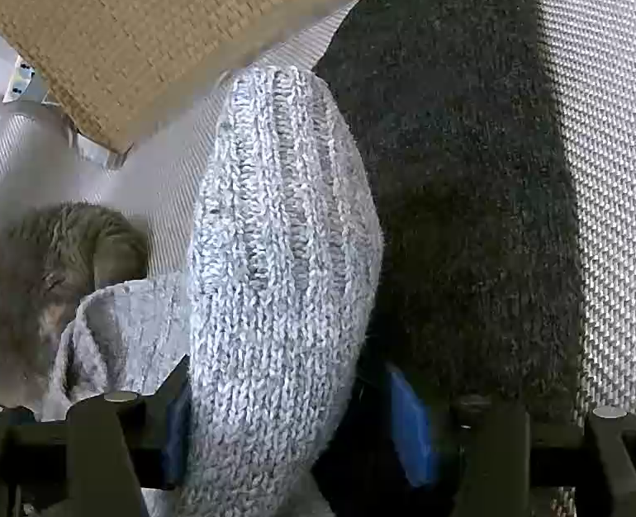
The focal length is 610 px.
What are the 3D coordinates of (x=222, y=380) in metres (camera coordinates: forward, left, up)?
(0.113, 0.018, -0.023)

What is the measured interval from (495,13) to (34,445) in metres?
0.29

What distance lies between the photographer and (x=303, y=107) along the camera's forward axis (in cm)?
14.2

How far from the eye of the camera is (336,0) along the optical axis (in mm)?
525

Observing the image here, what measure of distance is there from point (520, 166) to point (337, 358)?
6.24 inches

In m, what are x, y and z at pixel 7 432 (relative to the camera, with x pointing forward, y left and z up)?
(0.079, 0.045, -0.026)

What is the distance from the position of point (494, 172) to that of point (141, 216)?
1.533ft

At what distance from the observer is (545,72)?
0.27 metres

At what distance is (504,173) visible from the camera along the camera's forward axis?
0.800 feet

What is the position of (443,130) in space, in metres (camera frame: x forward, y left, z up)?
(0.272, -0.057, 0.058)

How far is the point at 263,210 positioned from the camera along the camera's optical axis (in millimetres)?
126

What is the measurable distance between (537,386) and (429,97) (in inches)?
6.07

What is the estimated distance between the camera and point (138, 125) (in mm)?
802

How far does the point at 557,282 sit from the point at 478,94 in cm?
10.3

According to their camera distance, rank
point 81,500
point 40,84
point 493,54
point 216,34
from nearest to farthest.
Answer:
point 81,500, point 493,54, point 216,34, point 40,84

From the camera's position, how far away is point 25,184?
0.75 m

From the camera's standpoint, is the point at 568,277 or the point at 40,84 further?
the point at 40,84

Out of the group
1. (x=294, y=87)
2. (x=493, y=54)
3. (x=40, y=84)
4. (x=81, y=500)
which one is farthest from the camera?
(x=40, y=84)

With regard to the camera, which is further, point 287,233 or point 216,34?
point 216,34

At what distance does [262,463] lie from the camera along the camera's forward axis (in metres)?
0.11

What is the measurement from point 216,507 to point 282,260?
0.165 ft

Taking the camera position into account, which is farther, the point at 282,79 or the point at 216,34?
the point at 216,34

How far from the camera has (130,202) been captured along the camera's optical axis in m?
0.69
